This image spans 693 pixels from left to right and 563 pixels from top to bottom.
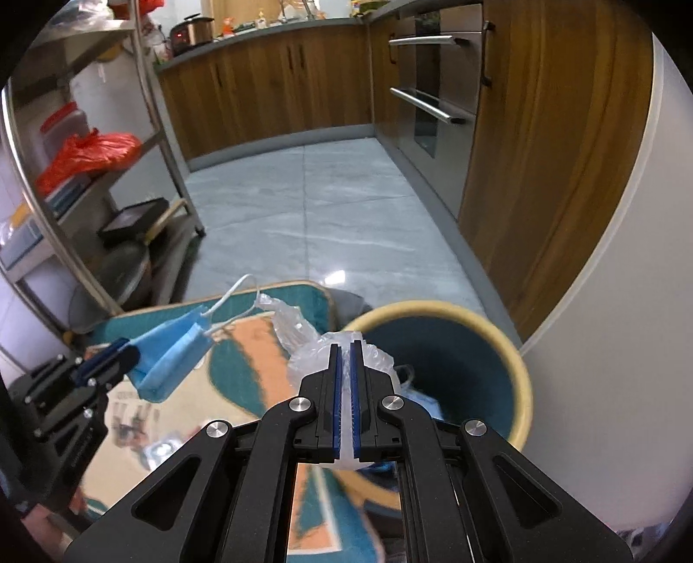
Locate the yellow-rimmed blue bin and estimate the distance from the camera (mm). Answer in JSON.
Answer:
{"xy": [516, 360], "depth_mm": 271}

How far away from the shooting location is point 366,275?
73.2cm

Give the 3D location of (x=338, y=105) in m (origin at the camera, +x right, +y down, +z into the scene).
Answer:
(-0.050, -1.027, 1.269)

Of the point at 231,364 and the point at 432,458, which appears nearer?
the point at 432,458

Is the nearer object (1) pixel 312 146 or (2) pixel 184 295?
(2) pixel 184 295

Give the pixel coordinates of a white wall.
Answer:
(606, 324)

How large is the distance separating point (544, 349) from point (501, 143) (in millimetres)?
385

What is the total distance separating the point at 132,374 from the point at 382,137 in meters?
1.468

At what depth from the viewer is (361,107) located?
1296 millimetres

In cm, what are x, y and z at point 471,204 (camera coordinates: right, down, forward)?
(30.5, -20.2, 58.5)

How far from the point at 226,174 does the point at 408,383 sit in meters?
1.410

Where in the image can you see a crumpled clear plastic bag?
(302, 342)

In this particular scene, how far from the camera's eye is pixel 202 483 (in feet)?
0.142

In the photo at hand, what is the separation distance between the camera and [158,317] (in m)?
0.391

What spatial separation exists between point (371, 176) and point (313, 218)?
0.385 meters

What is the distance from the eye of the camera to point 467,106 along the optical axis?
0.464 meters

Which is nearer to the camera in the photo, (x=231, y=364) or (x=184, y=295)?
(x=231, y=364)

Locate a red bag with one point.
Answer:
(90, 152)

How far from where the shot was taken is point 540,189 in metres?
0.333

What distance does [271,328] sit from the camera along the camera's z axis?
362 millimetres

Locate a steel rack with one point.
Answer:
(151,100)

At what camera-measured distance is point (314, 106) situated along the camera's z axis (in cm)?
125.3
